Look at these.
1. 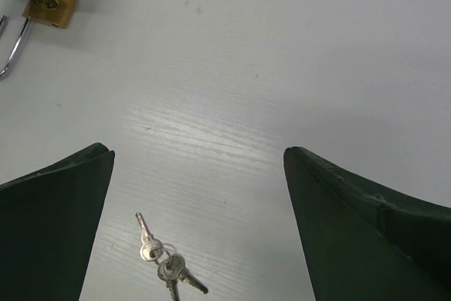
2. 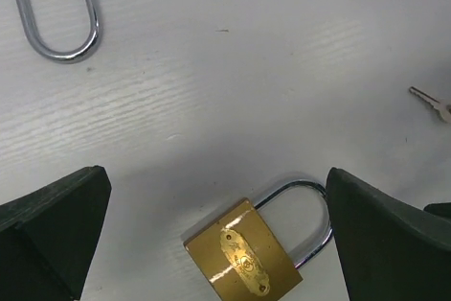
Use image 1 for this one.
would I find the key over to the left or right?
Left.

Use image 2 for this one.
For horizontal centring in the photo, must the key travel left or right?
Left.

